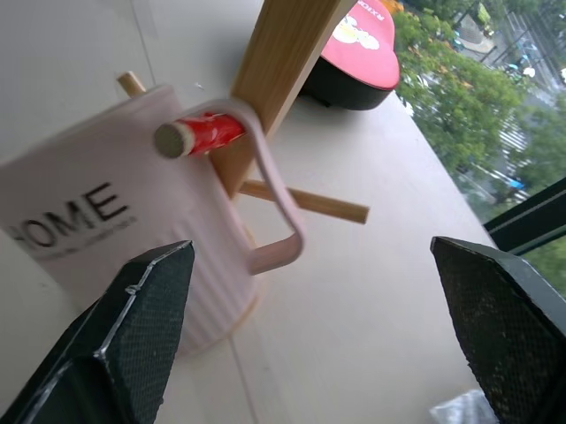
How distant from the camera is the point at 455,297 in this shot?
0.292 ft

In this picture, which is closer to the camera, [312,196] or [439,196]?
[312,196]

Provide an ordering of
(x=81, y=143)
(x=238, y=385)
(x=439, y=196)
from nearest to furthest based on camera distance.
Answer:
(x=81, y=143), (x=238, y=385), (x=439, y=196)

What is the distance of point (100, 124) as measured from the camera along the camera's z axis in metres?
0.113

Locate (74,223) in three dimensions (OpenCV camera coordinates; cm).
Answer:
(-7.3, 0.4, 12.4)

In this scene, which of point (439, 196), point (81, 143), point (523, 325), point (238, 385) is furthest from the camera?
point (439, 196)

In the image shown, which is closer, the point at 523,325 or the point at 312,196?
the point at 523,325

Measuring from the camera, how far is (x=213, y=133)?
0.349 ft

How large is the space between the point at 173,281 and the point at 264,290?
17.4 centimetres

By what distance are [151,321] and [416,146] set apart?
475 mm

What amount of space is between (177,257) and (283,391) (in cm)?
17.7

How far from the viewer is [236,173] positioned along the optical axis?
156 mm

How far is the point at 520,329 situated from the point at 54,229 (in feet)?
0.457

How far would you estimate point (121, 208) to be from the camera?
127mm

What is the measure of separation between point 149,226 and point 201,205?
0.95 inches

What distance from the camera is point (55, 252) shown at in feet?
0.419

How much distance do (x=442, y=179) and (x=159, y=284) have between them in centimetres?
46.0

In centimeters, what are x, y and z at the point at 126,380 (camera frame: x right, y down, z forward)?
(-2.7, 3.0, 6.1)

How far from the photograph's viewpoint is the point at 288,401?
22.5cm

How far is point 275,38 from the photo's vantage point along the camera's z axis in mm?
116

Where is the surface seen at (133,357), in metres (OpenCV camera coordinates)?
(-0.026, 0.027, 0.064)

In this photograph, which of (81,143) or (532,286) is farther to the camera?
(81,143)

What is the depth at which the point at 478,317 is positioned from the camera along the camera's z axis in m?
0.078
